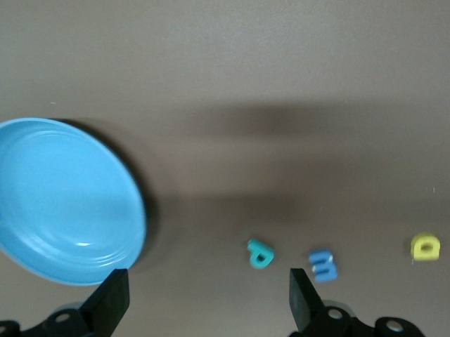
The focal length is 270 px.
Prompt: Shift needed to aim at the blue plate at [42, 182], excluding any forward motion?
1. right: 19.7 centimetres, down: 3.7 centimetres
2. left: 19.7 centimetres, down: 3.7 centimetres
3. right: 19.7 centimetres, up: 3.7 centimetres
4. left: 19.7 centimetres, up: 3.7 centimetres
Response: 4

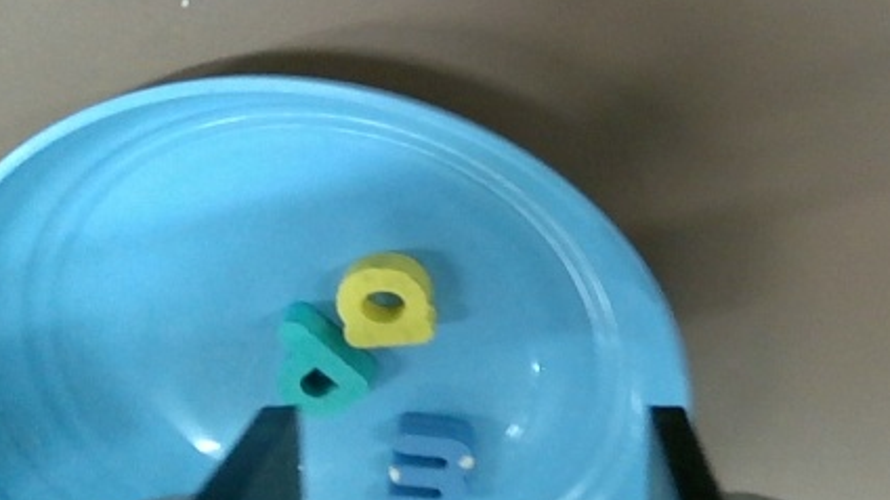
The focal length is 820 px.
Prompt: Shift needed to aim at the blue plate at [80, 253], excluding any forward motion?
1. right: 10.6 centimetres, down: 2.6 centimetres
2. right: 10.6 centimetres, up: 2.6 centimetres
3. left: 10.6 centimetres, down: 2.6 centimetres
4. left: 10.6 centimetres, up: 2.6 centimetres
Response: 4

